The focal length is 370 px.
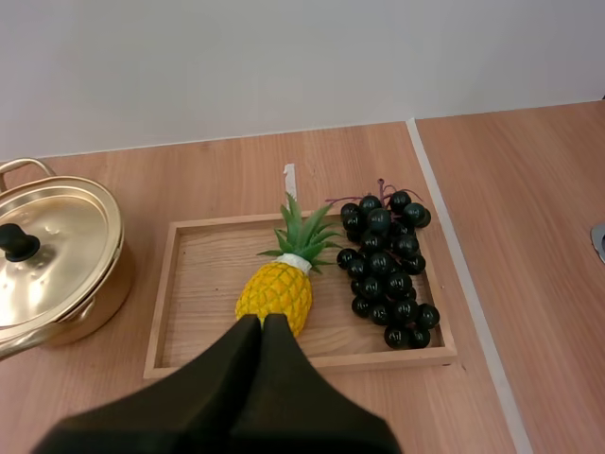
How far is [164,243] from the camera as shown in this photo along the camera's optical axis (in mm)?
407

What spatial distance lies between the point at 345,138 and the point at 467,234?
0.195m

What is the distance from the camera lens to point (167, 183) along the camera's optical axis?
45.7cm

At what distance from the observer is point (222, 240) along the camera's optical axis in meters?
0.392

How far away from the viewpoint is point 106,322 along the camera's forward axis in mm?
354

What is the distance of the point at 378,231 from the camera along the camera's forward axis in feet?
1.063

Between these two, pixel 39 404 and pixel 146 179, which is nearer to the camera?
pixel 39 404

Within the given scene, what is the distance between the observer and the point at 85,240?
0.328 meters

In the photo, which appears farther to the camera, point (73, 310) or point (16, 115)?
point (16, 115)

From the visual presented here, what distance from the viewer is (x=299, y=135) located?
487 millimetres

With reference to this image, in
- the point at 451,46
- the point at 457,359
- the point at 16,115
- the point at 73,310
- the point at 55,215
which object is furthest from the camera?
the point at 16,115

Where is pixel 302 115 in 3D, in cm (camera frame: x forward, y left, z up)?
(47.3, 0.4, 14.8)

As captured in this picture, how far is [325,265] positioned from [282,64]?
0.755ft

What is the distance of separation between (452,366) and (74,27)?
18.88 inches

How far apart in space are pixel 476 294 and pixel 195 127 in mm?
386

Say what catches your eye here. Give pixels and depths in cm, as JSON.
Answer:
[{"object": "grapes", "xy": [388, 270], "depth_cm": 30.8}, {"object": "pineapple", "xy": [275, 295], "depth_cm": 29.2}, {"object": "tray", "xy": [203, 284], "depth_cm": 36.6}]

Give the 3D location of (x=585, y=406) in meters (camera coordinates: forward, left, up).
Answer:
(0.292, -0.225, -0.141)

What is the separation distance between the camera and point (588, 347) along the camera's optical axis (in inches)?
12.43
